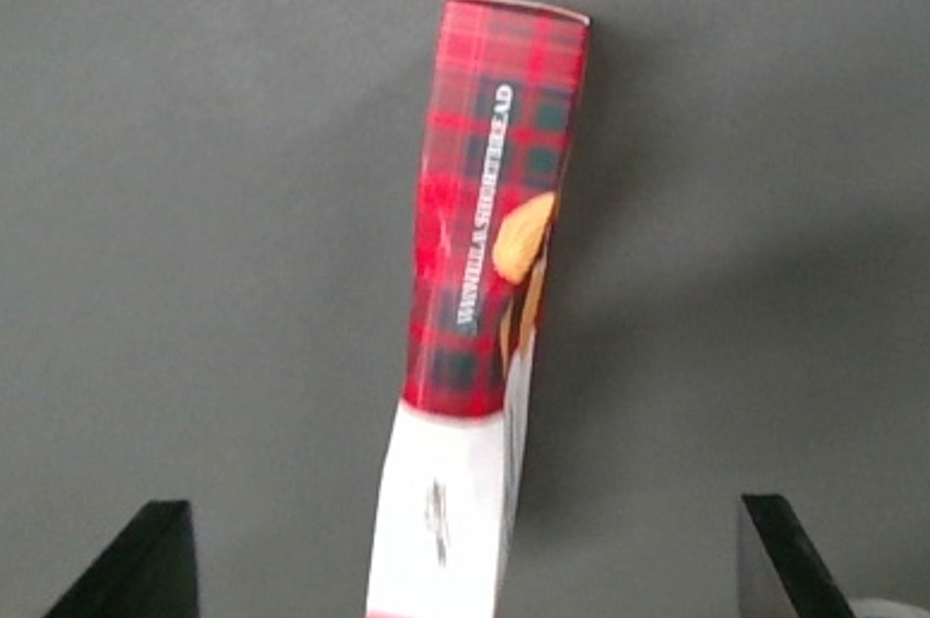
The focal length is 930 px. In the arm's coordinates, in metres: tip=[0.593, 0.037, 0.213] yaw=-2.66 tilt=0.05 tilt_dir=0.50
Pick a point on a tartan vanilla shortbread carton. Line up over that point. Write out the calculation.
Tartan vanilla shortbread carton: pixel (509, 68)
Going straight down, the gripper lands at: (501, 333)
Gap right in the image: about 0.004 m
Gap up in the image: about 0.074 m
Image right, in the arm's axes = (cos(yaw), sin(yaw)) = (cos(-2.66), sin(-2.66)) = (-0.886, -0.463)
Image up, in the arm's axes = (-sin(yaw), cos(yaw)) = (0.463, -0.886)
Move = gap right * image right + gap up * image up = 0.004 * (-0.886, -0.463) + 0.074 * (0.463, -0.886) = (0.031, -0.067) m
Target = tip + move = (0.593, 0.037) + (0.031, -0.067) = (0.624, -0.030) m
Length of the move = sqrt(0.031^2 + (-0.067)^2) = 0.074 m
Lined up already (within 0.02 m)? 0.074 >= 0.02, so no
